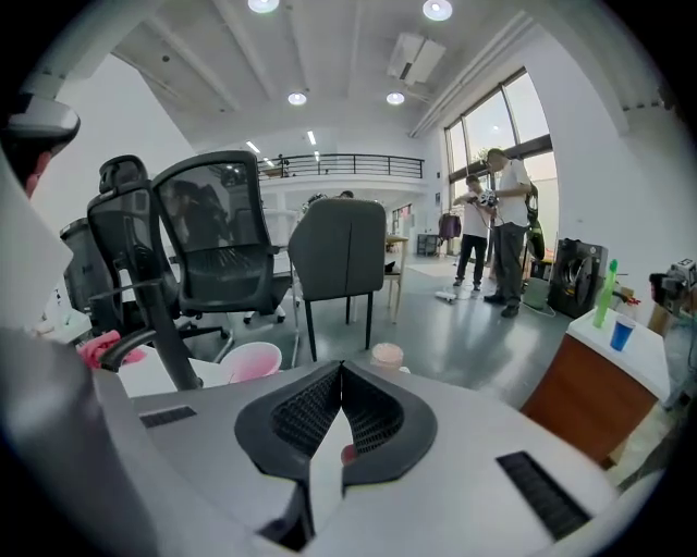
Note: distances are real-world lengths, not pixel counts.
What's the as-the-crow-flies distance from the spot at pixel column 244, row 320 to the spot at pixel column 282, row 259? 62.0 cm.
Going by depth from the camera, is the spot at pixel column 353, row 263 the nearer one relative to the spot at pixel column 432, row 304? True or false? True.
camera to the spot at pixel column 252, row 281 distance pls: 58.0 cm.
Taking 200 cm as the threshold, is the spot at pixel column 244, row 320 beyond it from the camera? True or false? False.
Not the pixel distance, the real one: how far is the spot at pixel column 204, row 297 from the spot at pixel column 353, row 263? 62.9 cm.
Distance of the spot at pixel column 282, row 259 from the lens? 110.0 cm.
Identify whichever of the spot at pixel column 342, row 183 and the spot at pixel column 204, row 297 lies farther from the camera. The spot at pixel column 342, row 183.
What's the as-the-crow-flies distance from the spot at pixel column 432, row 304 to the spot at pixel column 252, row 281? 146.9 cm.
